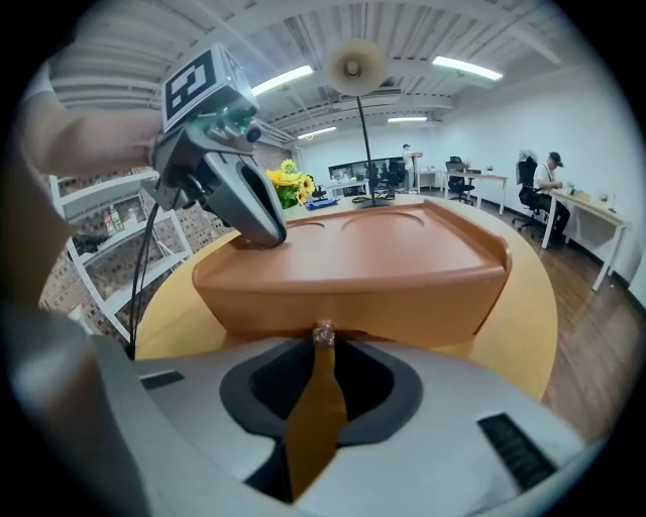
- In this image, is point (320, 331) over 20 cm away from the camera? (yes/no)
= No.
